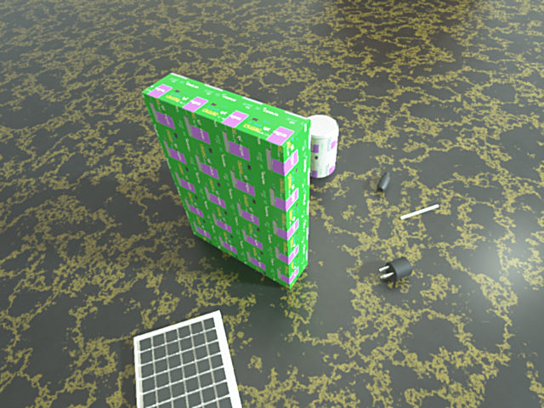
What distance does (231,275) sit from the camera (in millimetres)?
599

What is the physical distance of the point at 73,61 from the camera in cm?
117.2

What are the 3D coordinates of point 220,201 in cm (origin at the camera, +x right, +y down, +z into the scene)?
(-7.5, -0.3, 51.2)

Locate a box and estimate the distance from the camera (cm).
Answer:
(237,172), 43.3 cm

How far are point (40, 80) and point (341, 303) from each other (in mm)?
1132

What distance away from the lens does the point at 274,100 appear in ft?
3.101

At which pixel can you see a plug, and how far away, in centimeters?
(383,182), 69.6 centimeters

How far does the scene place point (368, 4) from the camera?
1343 mm

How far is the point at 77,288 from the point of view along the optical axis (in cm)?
60.0

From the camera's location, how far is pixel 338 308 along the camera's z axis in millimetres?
549

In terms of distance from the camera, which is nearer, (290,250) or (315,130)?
(290,250)

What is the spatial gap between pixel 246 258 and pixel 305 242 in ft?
0.372

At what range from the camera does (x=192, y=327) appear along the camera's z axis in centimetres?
52.5

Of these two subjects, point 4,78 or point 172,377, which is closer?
point 172,377

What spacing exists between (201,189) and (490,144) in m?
0.652

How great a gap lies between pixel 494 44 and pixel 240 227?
3.439 ft

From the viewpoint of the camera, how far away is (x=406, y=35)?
115.4cm

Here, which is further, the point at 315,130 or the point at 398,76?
the point at 398,76

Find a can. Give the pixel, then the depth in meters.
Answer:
[322, 145], 0.673 meters

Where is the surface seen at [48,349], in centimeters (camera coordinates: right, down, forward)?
(-33.7, 22.0, 53.3)
